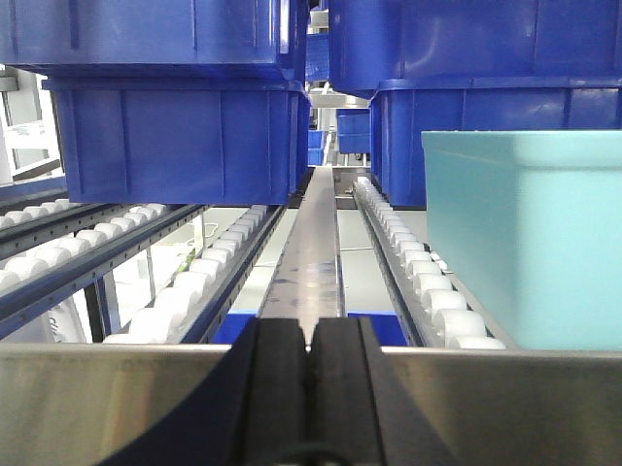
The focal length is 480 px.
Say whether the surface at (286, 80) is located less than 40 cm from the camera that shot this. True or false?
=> false
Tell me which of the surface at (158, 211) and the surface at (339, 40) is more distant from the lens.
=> the surface at (339, 40)
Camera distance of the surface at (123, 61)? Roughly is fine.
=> approx. 54 cm
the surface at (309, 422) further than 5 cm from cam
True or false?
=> true
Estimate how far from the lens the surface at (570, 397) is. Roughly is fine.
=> approx. 18 cm
